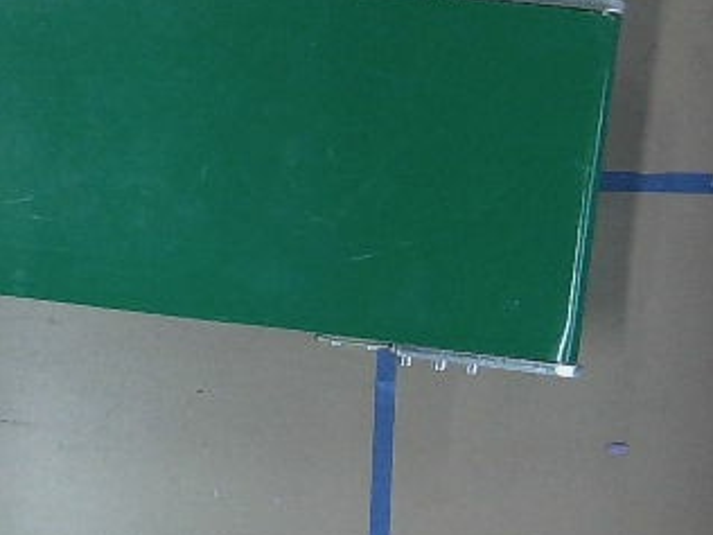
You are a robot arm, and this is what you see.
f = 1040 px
**Question:** What's the camera depth reading for pixel (312, 488)?
**Answer:** From the viewpoint of this photo, pixel (312, 488) is 52.9 centimeters away.

**Question:** What's the distance to pixel (377, 165) from the camera position?
**Answer:** Seen from the camera, pixel (377, 165) lies at a depth of 45.4 centimeters.

**Question:** What is the Euclidean distance between pixel (312, 488) and pixel (702, 118)?
**Answer:** The real-world distance between pixel (312, 488) and pixel (702, 118) is approximately 26.8 centimeters.

**Question:** I want to know how far pixel (143, 59) is from the camera.
**Answer:** From the lens, pixel (143, 59) is about 44.9 centimeters away.

**Question:** camera to pixel (368, 134) distance pls
**Answer:** Seen from the camera, pixel (368, 134) lies at a depth of 45.3 centimeters.

**Question:** How far does pixel (702, 118) lie from the point of view of this shot?
**Answer:** From the viewpoint of this photo, pixel (702, 118) is 53.2 centimeters away.

**Question:** How far into the scene is pixel (632, 452), counting from the camera?
**Answer:** From the lens, pixel (632, 452) is about 53.6 centimeters away.

